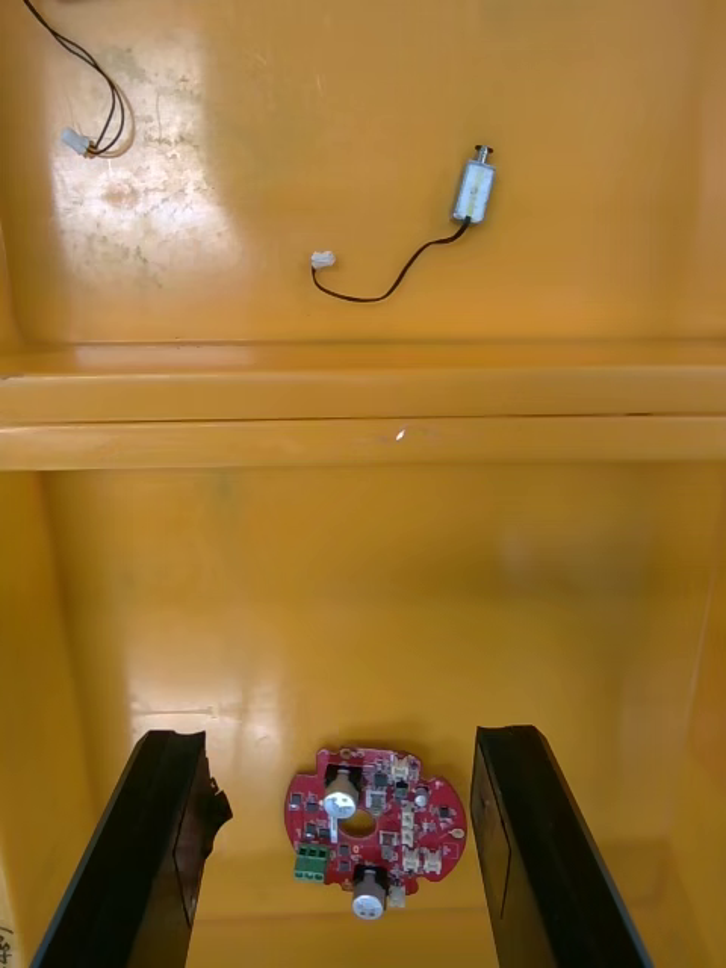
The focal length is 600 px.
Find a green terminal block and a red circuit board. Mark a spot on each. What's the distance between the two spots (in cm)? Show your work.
Green terminal block: at (310, 862), depth ≈ 29.4 cm
Red circuit board: at (409, 841), depth ≈ 28.8 cm
Offset across the image ≈ 5.1 cm
Depth offset = 29.4 - 28.8 = 0.6 cm
Total distance = sqrt(offset across the image^2 + depth offset^2) = sqrt(5.1^2 + 0.6^2) = 5.1 cm
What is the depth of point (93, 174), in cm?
22.1
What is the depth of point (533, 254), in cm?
23.4
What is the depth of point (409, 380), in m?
0.182
